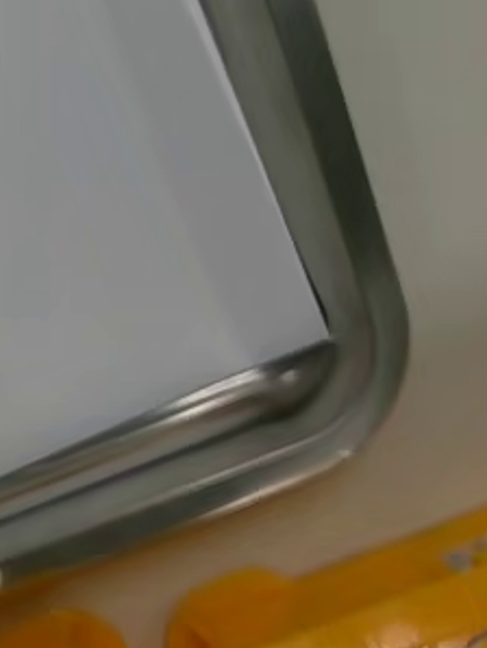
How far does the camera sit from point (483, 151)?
280 millimetres

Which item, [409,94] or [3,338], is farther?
[409,94]

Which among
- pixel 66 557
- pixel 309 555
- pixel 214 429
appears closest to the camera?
pixel 66 557

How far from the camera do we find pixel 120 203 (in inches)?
10.06

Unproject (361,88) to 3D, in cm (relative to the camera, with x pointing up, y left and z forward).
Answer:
(6.9, -3.4, 27.0)

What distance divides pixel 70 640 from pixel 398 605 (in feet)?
0.321

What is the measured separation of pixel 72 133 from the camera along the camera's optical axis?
25.1 centimetres

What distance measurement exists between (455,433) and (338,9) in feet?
0.446

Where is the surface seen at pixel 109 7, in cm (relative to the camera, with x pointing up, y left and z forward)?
(8.9, 3.8, 25.0)

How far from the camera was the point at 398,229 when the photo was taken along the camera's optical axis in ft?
0.908

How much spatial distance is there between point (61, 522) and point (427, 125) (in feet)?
0.532

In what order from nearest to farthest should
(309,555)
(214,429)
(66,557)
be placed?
(66,557) < (214,429) < (309,555)

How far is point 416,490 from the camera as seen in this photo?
0.288 m

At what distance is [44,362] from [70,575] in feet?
0.229

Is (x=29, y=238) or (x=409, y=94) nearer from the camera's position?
(x=29, y=238)

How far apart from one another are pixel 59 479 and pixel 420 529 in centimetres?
12.1

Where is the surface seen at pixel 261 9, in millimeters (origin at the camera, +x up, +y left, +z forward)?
(82, -4, 237)

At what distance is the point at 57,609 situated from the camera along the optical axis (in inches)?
10.40

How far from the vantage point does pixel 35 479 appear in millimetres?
257

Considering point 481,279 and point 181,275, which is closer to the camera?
point 181,275

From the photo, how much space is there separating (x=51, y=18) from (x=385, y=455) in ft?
0.550

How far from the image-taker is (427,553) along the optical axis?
10.13 inches

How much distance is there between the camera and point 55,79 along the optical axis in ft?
0.814
